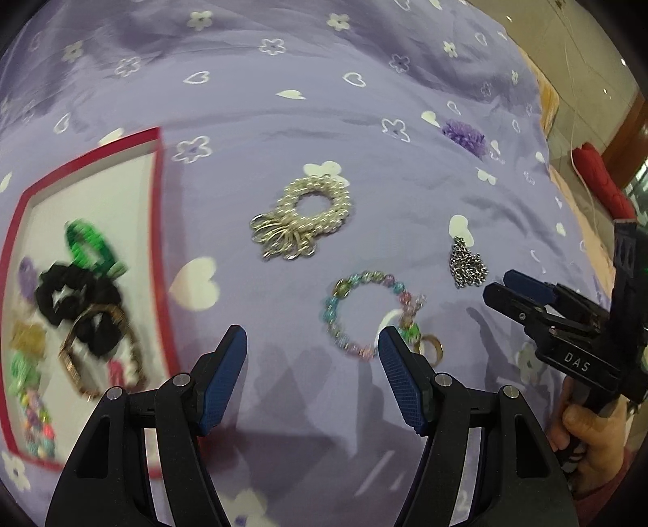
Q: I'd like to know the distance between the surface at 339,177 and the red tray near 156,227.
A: 0.16 m
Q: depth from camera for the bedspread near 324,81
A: 0.30 m
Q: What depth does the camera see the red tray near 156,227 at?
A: 0.15 m
